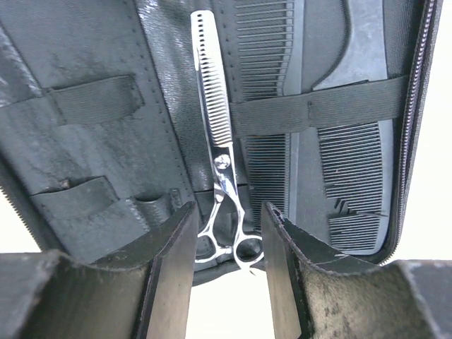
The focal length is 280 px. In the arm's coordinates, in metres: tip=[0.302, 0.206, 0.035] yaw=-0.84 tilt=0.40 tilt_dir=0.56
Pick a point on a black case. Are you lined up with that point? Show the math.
Black case: pixel (104, 155)
Spot straight below the gripper: (227, 196)
Offset right in the image ≈ -0.064 m
Offset up in the image ≈ 0.027 m
Image right, in the arm's axes = (cos(yaw), sin(yaw)) = (cos(-0.84), sin(-0.84)) = (0.667, -0.745)
Image up, in the arm's axes = (-sin(yaw), cos(yaw)) = (0.745, 0.667)
Move = offset right × image right + offset up × image up = -0.064 × (0.667, -0.745) + 0.027 × (0.745, 0.667) = (-0.023, 0.066) m
Goal = tip + move = (0.302, 0.206) + (-0.023, 0.066) = (0.279, 0.272) m
Length of the move = √((-0.023)² + 0.066²) = 0.070 m
Lined up (within 0.02 m)? 0.070 ≥ 0.02, so no
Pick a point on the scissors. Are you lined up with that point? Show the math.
Scissors: pixel (212, 91)
Spot straight below the gripper: (227, 196)
Offset right in the image ≈ -0.007 m
Offset up in the image ≈ 0.059 m
Image right, in the arm's axes = (cos(yaw), sin(yaw)) = (cos(-0.84), sin(-0.84)) = (0.667, -0.745)
Image up, in the arm's axes = (-sin(yaw), cos(yaw)) = (0.745, 0.667)
Move = offset right × image right + offset up × image up = -0.007 × (0.667, -0.745) + 0.059 × (0.745, 0.667) = (0.039, 0.045) m
Goal = tip + move = (0.302, 0.206) + (0.039, 0.045) = (0.341, 0.251) m
Length of the move = √(0.039² + 0.045²) = 0.060 m
Lined up (within 0.02 m)? 0.060 ≥ 0.02, so no
